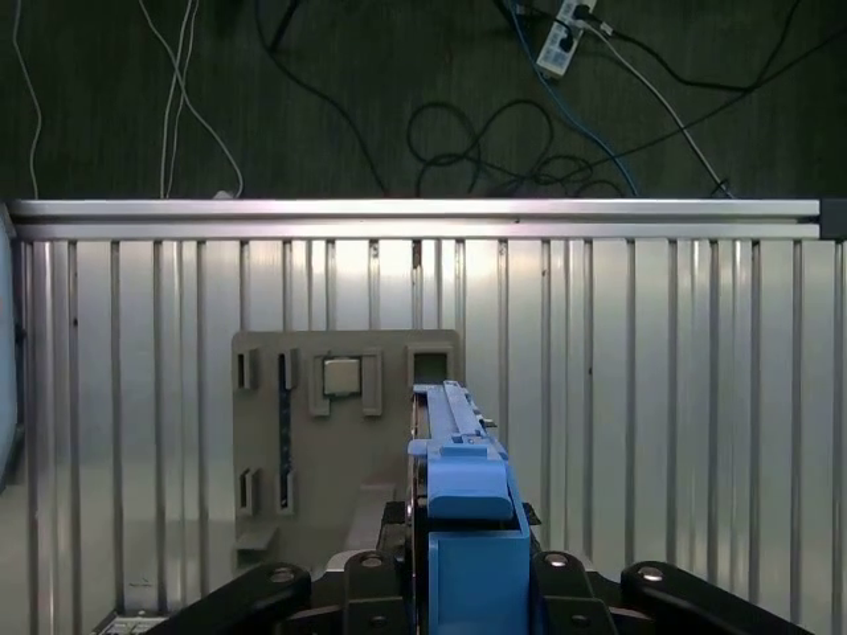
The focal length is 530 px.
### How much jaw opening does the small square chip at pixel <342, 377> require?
3.3 cm or so.

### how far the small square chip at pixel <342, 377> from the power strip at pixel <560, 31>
I'd say 122.4 cm.

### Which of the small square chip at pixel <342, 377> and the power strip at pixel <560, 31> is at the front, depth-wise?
Should be the small square chip.

